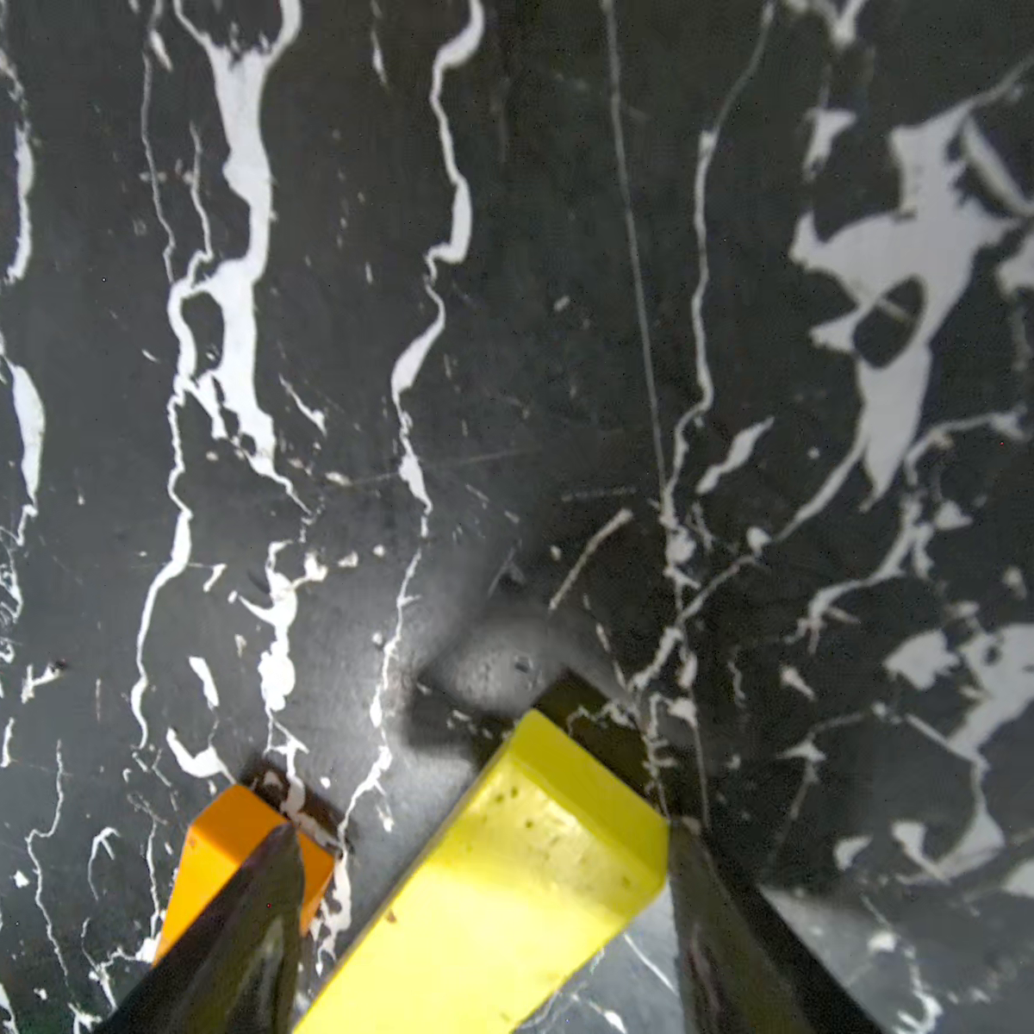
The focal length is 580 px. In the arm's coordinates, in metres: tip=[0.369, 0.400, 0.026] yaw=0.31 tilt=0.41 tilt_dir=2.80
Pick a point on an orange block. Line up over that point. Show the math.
Orange block: pixel (224, 834)
Going straight down, the gripper lands at: (494, 854)
Error right in the image ≈ -0.059 m
Error up in the image ≈ -0.013 m (measured in the arm's xy plane; from this camera angle, the point appears above the landing spot)
Image right, in the arm's axes = (cos(yaw), sin(yaw)) = (cos(0.31), sin(0.31)) = (0.952, 0.305)
Image up, in the arm's axes = (-sin(yaw), cos(yaw)) = (-0.305, 0.952)
Move = error right × image right + error up × image up = -0.059 × (0.952, 0.305) + (-0.013) × (-0.305, 0.952) = (-0.052, -0.030) m
Goal = tip + move = (0.369, 0.400) + (-0.052, -0.030) = (0.317, 0.370) m
Distance to move = √((-0.052)² + (-0.030)²) = 0.060 m
Lined up before moving (within 0.02 m)? 0.060 ≥ 0.02, so no
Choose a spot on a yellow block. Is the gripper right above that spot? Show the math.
Yellow block: pixel (540, 870)
Going straight down, the gripper lands at: (494, 854)
Error right in the image ≈ 0.008 m
Error up in the image ≈ 0.002 m
Image right, in the arm's axes = (cos(yaw), sin(yaw)) = (cos(0.31), sin(0.31)) = (0.952, 0.305)
Image up, in the arm's axes = (-sin(yaw), cos(yaw)) = (-0.305, 0.952)
Move = error right × image right + error up × image up = 0.008 × (0.952, 0.305) + 0.002 × (-0.305, 0.952) = (0.007, 0.004) m
Goal = tip + move = (0.369, 0.400) + (0.007, 0.004) = (0.376, 0.404) m
Distance to move = √(0.007² + 0.004²) = 0.008 m
Lined up (within 0.02 m)? 0.008 < 0.02, so yes
